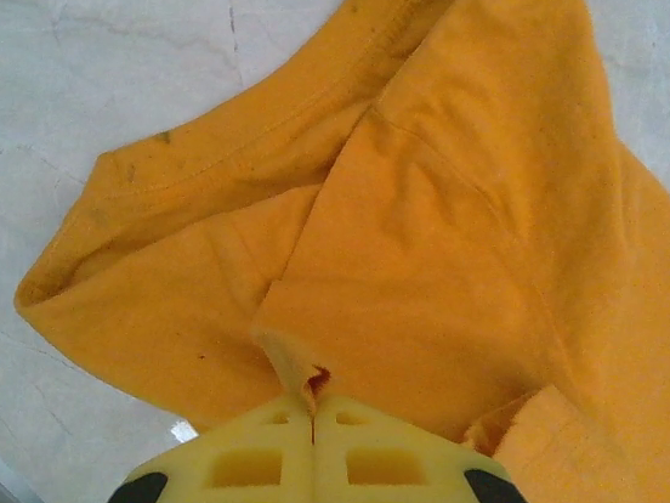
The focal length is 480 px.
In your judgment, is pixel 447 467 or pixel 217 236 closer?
pixel 447 467

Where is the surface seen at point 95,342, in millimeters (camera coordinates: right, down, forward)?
(-84, 32, 163)

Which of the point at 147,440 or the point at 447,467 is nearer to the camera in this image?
the point at 447,467

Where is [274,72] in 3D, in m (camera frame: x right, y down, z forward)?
(-0.024, -0.072, 0.188)

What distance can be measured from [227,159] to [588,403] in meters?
0.18

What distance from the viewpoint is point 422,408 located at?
0.638 ft

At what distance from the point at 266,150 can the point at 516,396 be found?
144 millimetres

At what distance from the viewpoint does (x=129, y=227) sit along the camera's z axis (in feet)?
0.57

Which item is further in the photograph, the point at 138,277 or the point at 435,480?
the point at 138,277

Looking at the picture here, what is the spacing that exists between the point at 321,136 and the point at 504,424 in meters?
0.14

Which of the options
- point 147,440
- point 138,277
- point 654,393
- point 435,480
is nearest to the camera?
point 435,480

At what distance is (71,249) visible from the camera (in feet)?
0.54

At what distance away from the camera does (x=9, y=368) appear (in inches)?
7.05

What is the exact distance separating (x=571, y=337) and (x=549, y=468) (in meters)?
0.06

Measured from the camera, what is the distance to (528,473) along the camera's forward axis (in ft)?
0.69

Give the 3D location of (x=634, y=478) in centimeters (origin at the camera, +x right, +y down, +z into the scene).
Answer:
(13.6, 10.3, 22.5)

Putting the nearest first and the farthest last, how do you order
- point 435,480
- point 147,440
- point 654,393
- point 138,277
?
1. point 435,480
2. point 138,277
3. point 147,440
4. point 654,393

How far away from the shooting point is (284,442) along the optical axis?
7.3 centimetres

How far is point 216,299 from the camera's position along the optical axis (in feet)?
0.59

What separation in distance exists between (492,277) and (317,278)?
0.240ft

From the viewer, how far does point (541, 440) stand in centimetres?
21.0

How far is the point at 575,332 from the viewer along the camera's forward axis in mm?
202

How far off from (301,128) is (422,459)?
0.14 meters
